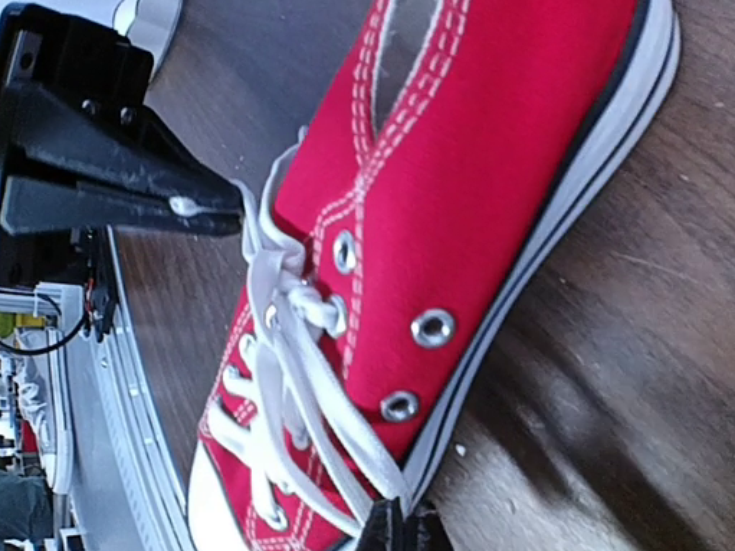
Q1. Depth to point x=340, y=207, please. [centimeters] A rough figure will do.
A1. 11

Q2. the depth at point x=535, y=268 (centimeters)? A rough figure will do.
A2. 12

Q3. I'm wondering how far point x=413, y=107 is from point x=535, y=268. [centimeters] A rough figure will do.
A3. 6

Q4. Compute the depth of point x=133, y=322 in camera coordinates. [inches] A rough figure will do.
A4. 15

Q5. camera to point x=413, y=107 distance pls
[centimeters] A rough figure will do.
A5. 8

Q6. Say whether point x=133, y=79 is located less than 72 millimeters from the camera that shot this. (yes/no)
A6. No

